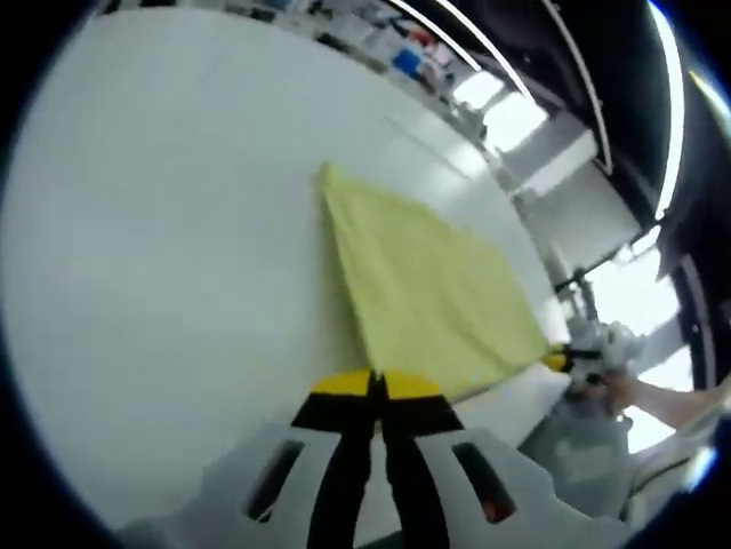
**Question:** Distance from camera to the yellow garment at pixel (428, 291): does it exceed 0.4 metres?
**Answer:** no

**Question:** I need to know: is the spot at (419, 81) nearer the camera than the spot at (466, 331) is?
**Answer:** no

**Question:** depth check: the spot at (399, 348) beyond the spot at (535, 180)?
**Answer:** no

**Question:** How far is it from the yellow garment at pixel (428, 291) over to the spot at (457, 289) in meters? No need to be exact.
**Answer:** approx 0.05 metres

